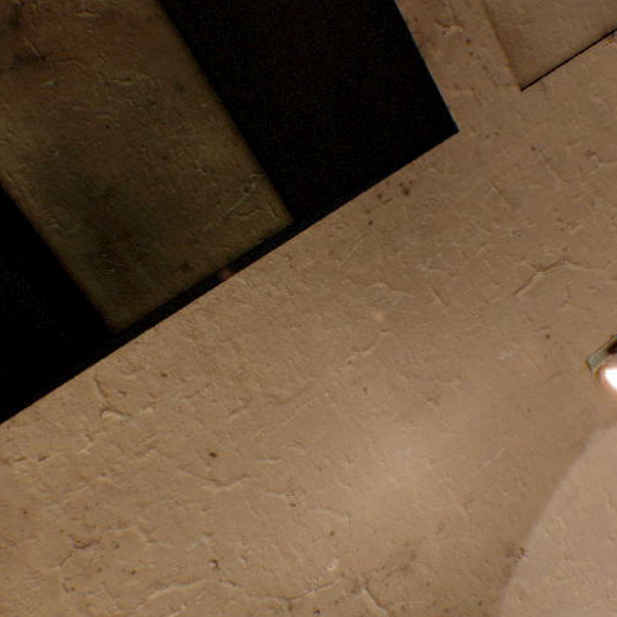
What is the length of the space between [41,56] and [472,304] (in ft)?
21.6

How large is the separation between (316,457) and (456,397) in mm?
899

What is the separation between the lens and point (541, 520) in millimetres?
2621

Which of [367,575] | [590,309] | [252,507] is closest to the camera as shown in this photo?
[252,507]

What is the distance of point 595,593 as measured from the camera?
280 centimetres

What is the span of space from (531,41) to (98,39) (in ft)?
18.9

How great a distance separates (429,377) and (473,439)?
0.51 m

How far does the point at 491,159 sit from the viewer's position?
228 centimetres

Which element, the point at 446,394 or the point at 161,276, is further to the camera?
the point at 161,276

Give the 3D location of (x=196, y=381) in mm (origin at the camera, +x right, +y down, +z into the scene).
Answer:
(-557, 362, 2012)

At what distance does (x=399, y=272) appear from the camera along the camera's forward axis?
2.21 metres

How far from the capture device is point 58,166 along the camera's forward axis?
5.66 meters

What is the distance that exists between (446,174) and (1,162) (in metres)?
6.10

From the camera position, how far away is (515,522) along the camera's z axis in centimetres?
257

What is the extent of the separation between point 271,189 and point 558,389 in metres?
5.05

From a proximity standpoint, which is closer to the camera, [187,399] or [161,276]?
[187,399]

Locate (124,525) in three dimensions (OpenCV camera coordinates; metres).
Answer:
(-0.90, 1.06, 2.00)

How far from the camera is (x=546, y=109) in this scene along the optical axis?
234 centimetres

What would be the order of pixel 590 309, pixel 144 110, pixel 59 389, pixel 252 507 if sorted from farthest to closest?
pixel 144 110
pixel 590 309
pixel 252 507
pixel 59 389

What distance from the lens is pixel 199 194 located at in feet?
20.1

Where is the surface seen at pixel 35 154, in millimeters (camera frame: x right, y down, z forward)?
(-3815, -2165, 5584)

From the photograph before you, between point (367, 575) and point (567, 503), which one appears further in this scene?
point (567, 503)

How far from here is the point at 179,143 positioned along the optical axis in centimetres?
600
